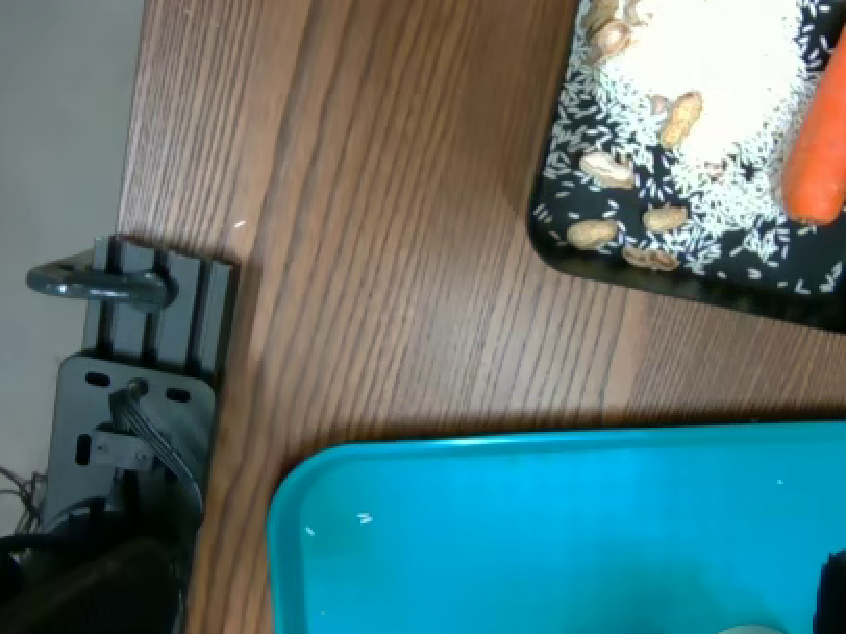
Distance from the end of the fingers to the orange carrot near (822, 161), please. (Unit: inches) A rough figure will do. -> 11 inches
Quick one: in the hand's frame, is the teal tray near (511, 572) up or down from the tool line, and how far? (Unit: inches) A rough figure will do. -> down: 8 inches
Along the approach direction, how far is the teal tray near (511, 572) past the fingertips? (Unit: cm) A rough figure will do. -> 21 centimetres
